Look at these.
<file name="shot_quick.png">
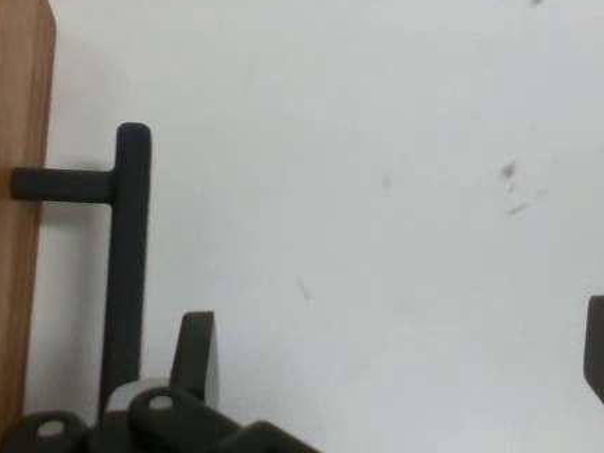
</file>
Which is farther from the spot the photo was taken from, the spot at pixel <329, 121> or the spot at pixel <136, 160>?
the spot at pixel <329, 121>
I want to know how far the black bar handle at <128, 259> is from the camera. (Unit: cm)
roughly 32.6 cm
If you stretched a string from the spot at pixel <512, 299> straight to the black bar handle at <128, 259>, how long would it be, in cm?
roughly 18.6 cm
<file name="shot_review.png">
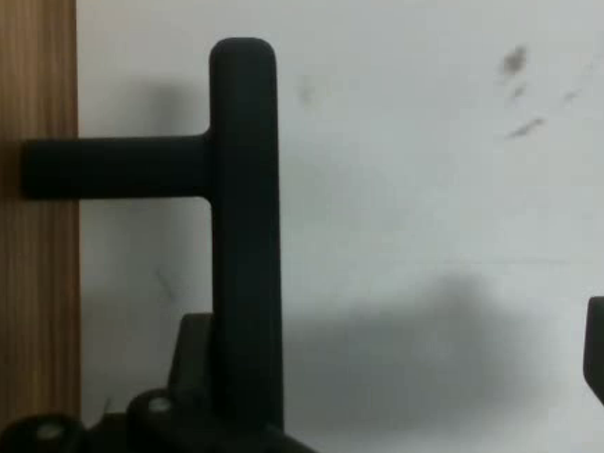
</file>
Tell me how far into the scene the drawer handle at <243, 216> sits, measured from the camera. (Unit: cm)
roughly 17.2 cm
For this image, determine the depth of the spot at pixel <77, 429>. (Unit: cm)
roughly 12.6 cm
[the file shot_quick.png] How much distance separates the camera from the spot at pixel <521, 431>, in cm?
roughly 38.7 cm
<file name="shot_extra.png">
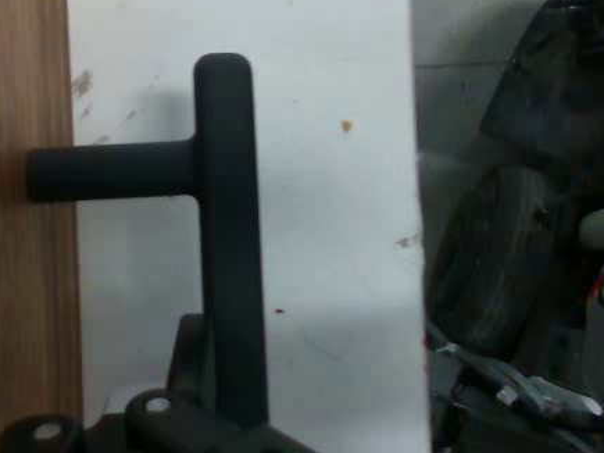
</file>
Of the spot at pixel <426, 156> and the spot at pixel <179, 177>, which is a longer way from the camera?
the spot at pixel <426, 156>
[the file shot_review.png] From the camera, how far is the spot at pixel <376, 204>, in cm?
roughly 24.6 cm
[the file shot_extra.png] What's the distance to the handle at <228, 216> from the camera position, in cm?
roughly 18.3 cm
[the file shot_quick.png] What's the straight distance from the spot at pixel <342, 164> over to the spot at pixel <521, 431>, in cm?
roughly 15.0 cm
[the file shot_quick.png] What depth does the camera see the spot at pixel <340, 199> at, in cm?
roughly 41.3 cm
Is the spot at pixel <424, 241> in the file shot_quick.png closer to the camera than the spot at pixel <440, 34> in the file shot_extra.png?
yes
